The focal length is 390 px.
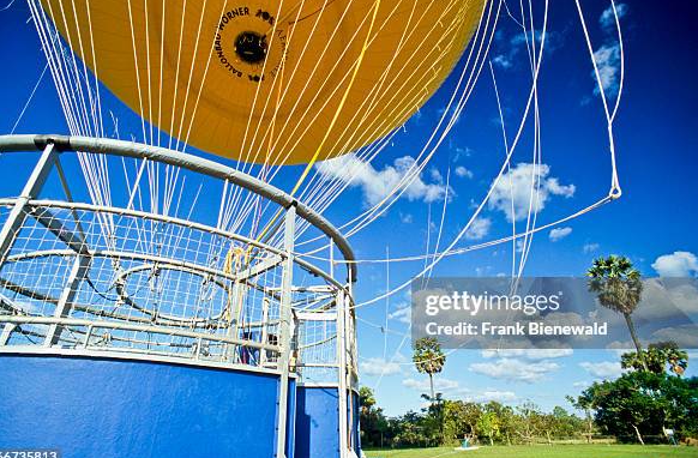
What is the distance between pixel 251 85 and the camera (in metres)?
7.96

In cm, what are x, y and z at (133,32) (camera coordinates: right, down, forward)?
(-382, -347, 687)

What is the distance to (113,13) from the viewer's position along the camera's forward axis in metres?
6.55

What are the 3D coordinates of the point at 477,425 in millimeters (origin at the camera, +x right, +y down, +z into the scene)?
(15499, 23627, 46545)

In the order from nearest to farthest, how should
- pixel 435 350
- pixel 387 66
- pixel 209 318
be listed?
1. pixel 209 318
2. pixel 387 66
3. pixel 435 350

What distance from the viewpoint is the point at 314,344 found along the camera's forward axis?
17.4ft

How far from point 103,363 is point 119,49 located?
673 centimetres

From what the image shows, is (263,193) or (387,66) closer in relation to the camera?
(263,193)

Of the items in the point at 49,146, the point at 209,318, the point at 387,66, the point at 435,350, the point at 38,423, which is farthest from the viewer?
the point at 435,350

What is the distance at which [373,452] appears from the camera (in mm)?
31768

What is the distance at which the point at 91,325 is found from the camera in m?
2.84

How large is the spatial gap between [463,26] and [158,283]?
690 cm

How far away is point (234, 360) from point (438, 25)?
21.7ft

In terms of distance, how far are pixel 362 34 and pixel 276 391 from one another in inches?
254

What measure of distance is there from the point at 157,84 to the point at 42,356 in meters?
6.86

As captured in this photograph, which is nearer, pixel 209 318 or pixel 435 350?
pixel 209 318

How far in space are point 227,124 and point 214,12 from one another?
2424 millimetres

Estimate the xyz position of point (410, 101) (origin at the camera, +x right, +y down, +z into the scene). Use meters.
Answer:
(1.37, -2.83, 8.64)

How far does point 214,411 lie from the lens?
2993 millimetres

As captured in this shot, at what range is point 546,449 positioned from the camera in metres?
32.8

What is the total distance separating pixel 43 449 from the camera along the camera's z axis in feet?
8.09

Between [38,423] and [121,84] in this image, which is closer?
[38,423]

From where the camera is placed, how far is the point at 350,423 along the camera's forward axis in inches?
191
